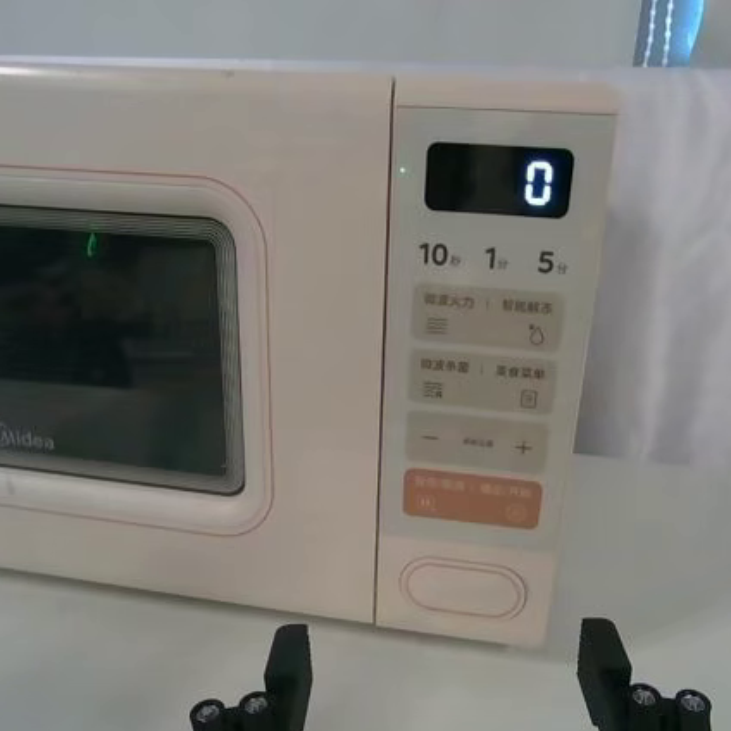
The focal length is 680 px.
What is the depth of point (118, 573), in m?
0.34
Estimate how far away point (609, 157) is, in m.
0.23
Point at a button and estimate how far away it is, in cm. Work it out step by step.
Location: (462, 588)
Edge pixels: (400, 581), (527, 594)
Size in pixels = √((527 − 400)² + (594 − 581)²) = 128 px
Real size ≈ 5.7 cm
Depth = focal length × real size ÷ size in pixels = 680 × 5.7 ÷ 128 = 30.3 cm
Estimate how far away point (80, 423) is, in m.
0.32
